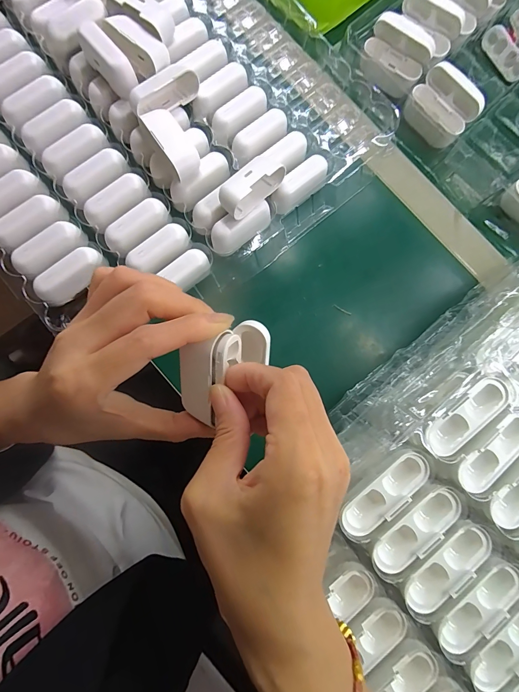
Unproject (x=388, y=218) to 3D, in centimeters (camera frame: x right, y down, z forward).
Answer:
(14.4, -14.3, 35.5)

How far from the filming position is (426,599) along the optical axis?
0.201 metres

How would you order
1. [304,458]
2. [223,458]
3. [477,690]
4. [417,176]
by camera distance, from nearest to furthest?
[304,458] → [223,458] → [477,690] → [417,176]

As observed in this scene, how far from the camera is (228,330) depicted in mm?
175

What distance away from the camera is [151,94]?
0.912 ft

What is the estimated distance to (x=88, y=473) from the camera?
1.159 ft

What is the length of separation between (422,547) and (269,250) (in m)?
0.266

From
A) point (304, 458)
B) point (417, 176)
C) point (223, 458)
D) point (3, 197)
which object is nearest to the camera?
point (304, 458)

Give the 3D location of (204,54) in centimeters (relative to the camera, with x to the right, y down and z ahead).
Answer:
(-5.4, -28.2, 30.6)

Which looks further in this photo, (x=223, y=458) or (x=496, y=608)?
(x=496, y=608)

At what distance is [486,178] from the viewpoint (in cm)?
34.1

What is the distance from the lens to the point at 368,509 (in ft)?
0.682

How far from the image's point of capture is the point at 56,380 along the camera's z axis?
0.510 feet

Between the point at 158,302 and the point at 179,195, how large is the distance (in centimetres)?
17.3

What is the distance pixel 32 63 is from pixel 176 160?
173 millimetres

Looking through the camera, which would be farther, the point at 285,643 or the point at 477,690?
the point at 477,690

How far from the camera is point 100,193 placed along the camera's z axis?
286mm

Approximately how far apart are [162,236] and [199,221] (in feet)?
0.119

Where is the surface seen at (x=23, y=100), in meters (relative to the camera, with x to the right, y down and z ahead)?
(-0.215, -0.224, 0.288)

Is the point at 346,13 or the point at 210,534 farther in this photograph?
the point at 346,13

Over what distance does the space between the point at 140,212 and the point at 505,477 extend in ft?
1.139

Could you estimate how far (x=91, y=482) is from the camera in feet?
1.137

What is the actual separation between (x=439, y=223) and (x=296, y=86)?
0.212 m
